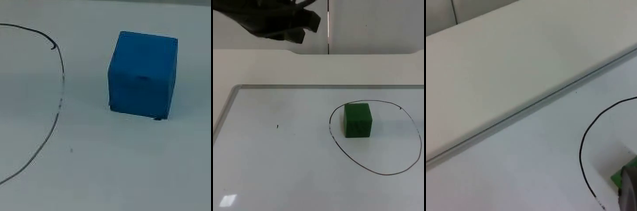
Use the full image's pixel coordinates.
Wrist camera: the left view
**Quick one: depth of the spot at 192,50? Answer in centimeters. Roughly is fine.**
54 centimeters

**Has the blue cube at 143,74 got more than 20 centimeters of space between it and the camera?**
yep

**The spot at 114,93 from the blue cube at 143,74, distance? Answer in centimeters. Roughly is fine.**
4 centimeters

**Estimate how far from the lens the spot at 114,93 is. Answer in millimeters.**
468 millimeters

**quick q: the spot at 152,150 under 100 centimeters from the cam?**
yep

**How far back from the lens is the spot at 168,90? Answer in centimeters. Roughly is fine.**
45 centimeters

